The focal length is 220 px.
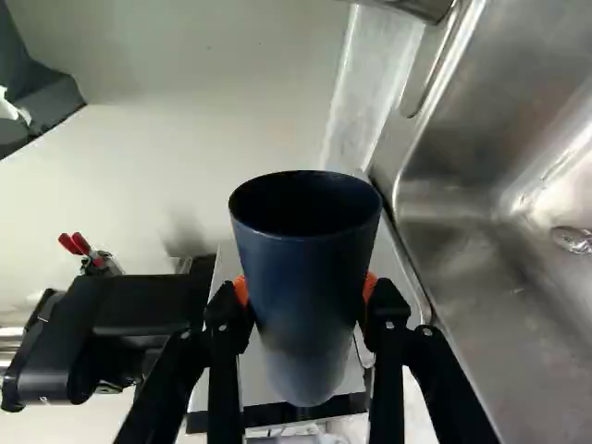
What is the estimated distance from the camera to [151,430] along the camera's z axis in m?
0.079

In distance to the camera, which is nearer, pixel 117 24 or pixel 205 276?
pixel 117 24

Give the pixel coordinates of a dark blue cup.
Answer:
(309,277)

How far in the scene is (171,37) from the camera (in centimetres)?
32.4

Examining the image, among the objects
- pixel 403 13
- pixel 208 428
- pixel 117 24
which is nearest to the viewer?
pixel 208 428

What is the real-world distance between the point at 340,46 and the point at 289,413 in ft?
1.944

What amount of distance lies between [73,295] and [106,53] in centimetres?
46.3

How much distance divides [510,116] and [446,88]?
0.104m

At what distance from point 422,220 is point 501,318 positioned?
0.546ft

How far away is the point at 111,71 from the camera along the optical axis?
345mm

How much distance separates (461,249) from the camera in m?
0.350

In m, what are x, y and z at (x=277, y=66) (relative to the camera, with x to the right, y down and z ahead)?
(-0.045, -0.270, 0.363)

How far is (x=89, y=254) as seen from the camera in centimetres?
48.9

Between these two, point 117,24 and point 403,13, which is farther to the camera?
point 117,24

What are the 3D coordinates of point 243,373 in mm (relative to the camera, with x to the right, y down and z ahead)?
(-104, 246, 378)

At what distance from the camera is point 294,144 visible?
0.465m

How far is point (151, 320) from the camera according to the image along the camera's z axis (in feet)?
1.451

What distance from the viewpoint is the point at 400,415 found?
8.3 cm
